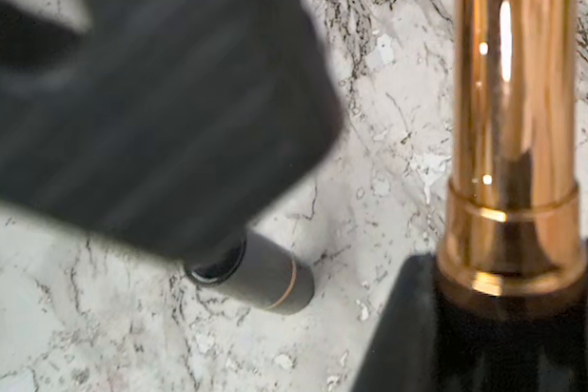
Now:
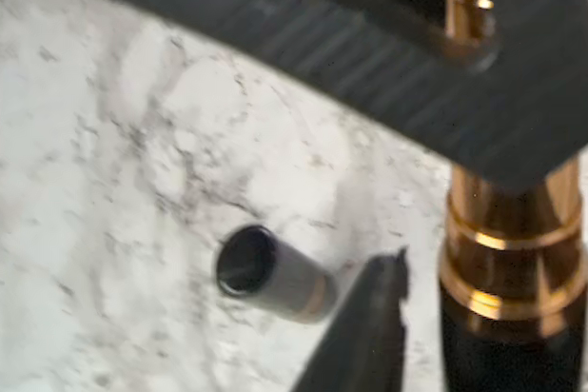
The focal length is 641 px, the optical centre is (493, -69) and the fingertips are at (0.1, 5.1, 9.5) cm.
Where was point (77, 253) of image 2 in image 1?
[54, 251]
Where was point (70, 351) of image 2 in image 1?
[48, 348]
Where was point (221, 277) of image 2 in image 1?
[193, 269]
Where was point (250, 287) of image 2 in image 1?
[220, 277]
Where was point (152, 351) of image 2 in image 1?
[130, 345]
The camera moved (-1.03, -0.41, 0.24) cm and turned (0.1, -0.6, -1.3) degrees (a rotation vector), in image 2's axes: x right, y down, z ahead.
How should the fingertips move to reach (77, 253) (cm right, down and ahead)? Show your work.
In image 1: (54, 251)
Lens distortion: small
With the camera's turn undone = (54, 251) rotated by (-0.1, 0.6, 1.3) degrees = (56, 240)
Parallax in x = 56 - 77 = -21 px
Pixels from centre = 56 - 493 = -437 px
Depth = (focal length * move right - pixels from centre * move ahead) / parallax = (641 * (-1.03) - (-437) * 0.24) / (-21) = (-660.23 - (-104.88)) / (-21) = -555.35 / (-21) = 26.4 cm
Right of the camera ≈ -17.2 cm
Down from the camera ≈ 12.4 cm
Offset = (right, down, depth) - fingertips = (-17.2, 12.4, 26.4) - (0.1, 5.1, 9.5) = (-17.3, 7.3, 16.9) cm
If I closed now, would that point be between the fingertips? no
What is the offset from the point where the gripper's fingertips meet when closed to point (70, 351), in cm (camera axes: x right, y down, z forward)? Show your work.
In image 1: (48, 348)
Lens distortion: small
With the camera's turn undone = (48, 348) rotated by (-0.1, 0.6, 1.3) degrees = (48, 336)
Parallax in x = 48 - 70 = -22 px
Pixels from centre = 48 - 493 = -445 px
Depth = (focal length * move right - pixels from centre * move ahead) / parallax = (641 * (-1.03) - (-445) * 0.24) / (-22) = (-660.23 - (-106.8)) / (-22) = -553.43 / (-22) = 25.2 cm
Right of the camera ≈ -16.8 cm
Down from the camera ≈ 15.5 cm
Offset = (right, down, depth) - fingertips = (-16.8, 15.5, 25.2) - (0.1, 5.1, 9.5) = (-16.9, 10.4, 15.7) cm
If I closed now, would that point be between the fingertips? no
